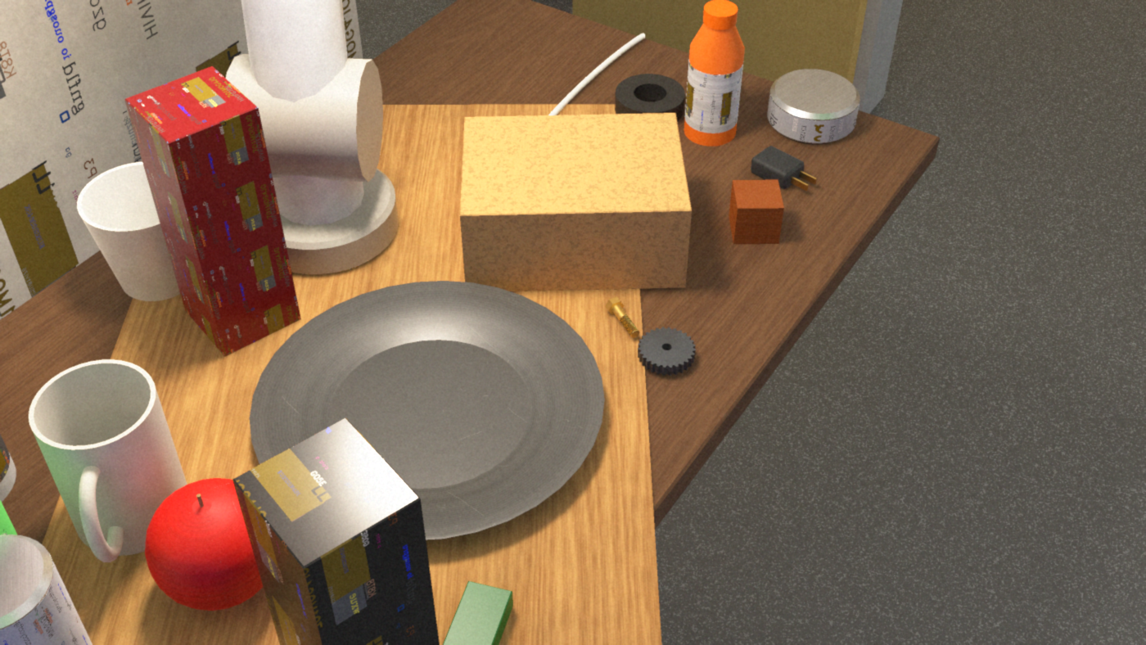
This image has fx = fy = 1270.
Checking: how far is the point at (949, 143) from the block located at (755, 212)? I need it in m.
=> 1.365
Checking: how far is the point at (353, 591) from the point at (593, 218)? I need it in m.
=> 0.434
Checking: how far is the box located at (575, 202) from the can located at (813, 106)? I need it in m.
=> 0.310
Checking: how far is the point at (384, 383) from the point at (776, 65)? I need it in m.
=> 1.540
